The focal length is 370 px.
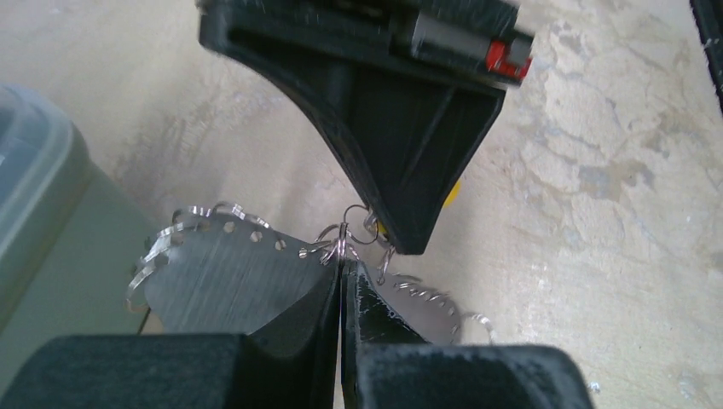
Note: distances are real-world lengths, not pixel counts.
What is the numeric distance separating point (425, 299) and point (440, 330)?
18 millimetres

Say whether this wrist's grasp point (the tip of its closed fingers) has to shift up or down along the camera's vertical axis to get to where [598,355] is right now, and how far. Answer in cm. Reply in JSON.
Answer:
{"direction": "down", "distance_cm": 5.2}

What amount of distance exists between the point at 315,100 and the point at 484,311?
151mm

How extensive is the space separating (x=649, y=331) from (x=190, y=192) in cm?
28.4

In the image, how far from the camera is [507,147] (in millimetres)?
247

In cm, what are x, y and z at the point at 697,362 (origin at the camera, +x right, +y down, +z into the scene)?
(16.7, 7.8, 18.4)

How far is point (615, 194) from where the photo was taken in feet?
0.745

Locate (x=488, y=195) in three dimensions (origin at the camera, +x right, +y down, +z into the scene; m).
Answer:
(0.077, -0.008, 0.232)

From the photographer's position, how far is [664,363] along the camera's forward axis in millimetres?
184

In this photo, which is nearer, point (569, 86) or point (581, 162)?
point (581, 162)

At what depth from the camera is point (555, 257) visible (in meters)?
0.212

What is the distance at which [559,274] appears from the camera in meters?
0.207

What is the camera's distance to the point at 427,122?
131mm

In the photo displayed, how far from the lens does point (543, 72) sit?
27.5cm

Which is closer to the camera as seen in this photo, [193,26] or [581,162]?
[581,162]

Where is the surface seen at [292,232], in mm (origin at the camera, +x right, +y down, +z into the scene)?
(-46, 15, 228)

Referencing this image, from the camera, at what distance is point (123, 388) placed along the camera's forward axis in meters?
0.031

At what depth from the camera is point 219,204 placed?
0.239 m

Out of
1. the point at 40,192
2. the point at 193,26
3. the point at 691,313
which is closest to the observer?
the point at 40,192

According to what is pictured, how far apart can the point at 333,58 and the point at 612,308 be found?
19.7cm

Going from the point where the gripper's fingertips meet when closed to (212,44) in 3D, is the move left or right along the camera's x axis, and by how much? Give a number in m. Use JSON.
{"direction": "left", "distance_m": 0.030}

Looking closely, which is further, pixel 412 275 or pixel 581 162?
pixel 581 162

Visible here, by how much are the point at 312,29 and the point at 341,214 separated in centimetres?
14.7

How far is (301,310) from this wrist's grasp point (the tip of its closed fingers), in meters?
0.055

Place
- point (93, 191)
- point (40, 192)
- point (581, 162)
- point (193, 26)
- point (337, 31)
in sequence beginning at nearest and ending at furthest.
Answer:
point (337, 31) → point (40, 192) → point (93, 191) → point (581, 162) → point (193, 26)

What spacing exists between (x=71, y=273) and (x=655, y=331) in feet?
0.908

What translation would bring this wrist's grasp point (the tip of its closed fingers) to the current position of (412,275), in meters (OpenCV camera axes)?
(0.034, 0.015, 0.063)
